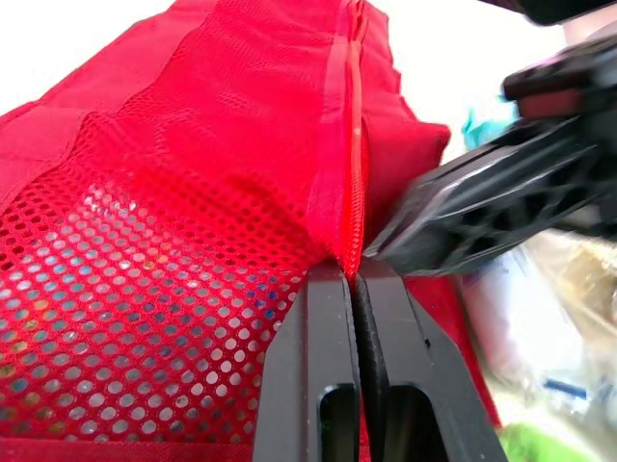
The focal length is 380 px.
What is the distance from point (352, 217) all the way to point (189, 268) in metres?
0.046

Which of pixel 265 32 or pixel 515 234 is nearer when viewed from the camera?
pixel 515 234

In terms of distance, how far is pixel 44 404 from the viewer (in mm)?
78

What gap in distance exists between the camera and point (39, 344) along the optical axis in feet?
0.281

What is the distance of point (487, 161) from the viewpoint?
0.349 feet

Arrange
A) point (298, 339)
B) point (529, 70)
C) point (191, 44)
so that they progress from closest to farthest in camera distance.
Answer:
point (298, 339) → point (529, 70) → point (191, 44)

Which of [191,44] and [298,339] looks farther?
[191,44]

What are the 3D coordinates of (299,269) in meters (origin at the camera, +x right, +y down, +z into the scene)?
(-0.003, 0.010, 0.102)

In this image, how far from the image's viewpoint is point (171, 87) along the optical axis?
15.2 cm

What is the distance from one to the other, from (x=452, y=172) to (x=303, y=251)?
0.050m

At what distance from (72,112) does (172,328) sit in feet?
0.331

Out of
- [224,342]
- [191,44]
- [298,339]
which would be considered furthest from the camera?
[191,44]

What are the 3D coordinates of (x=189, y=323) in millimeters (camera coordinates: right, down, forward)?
(-30, 23, 93)

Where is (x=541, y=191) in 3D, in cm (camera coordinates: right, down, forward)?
(6.4, -1.1, 10.5)

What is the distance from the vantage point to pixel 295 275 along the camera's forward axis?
3.98 inches

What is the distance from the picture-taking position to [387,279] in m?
0.076

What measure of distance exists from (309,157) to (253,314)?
0.050 m

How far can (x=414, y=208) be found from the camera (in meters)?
0.110

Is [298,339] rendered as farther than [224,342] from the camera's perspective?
No

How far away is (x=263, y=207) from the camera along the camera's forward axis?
0.367 feet

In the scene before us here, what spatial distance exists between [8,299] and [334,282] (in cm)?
8.0

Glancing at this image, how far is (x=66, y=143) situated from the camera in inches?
5.01
